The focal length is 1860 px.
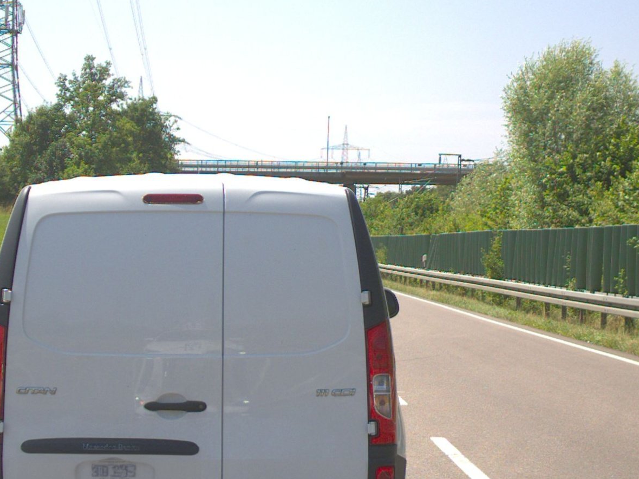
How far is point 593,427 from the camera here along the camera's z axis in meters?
15.7

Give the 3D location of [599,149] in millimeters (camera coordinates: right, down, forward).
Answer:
(7740, -2492, 51674)

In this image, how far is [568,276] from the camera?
3905 cm

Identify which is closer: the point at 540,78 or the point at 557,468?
the point at 557,468

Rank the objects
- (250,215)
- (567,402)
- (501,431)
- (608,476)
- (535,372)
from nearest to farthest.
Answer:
(250,215)
(608,476)
(501,431)
(567,402)
(535,372)

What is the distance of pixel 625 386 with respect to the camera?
20334 mm

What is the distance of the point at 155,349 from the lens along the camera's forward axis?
705 cm

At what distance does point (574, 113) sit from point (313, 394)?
46.0 meters

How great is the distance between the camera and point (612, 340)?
29277 mm

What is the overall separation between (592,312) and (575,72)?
18.5 metres

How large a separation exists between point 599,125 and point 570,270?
45.0 ft

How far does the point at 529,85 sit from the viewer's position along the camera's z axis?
5399cm

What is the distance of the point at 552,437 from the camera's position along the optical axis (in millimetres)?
14766

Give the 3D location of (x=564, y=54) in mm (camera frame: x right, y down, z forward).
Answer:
(7234, -5414, 55073)

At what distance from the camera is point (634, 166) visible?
50708mm

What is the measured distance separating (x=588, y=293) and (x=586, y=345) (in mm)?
6049

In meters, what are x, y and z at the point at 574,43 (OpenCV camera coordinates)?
(7.42, -5.68, 54.25)

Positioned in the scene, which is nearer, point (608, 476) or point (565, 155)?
point (608, 476)

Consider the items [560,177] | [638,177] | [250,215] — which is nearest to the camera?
[250,215]

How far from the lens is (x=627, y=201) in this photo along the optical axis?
44.9 m

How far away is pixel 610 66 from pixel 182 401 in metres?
48.0

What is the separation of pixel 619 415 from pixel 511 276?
95.3 ft

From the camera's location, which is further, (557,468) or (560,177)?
(560,177)
